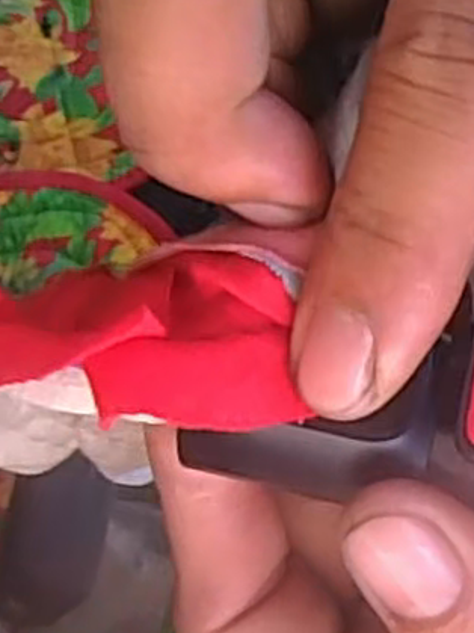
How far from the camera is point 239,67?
0.399 ft

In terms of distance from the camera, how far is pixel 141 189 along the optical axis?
0.877 meters

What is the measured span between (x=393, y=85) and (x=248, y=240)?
29 mm

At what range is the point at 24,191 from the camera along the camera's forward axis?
0.889 m

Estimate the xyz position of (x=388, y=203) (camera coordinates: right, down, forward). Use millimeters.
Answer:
(18, -13, 121)

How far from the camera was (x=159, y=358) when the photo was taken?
0.129 meters

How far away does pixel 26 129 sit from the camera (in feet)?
2.990

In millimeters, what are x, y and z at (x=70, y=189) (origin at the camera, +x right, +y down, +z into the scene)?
(-139, -108, 884)

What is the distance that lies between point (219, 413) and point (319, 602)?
0.180ft

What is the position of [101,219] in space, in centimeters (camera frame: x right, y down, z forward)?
(-11.2, -8.1, 87.6)

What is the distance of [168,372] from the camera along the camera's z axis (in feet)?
0.422

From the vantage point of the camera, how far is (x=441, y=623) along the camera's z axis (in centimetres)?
13.1

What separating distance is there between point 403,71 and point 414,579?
0.207ft

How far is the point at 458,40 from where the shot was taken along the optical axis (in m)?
0.117

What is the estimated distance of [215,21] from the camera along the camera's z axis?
11.8 centimetres

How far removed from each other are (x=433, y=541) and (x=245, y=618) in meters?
0.049
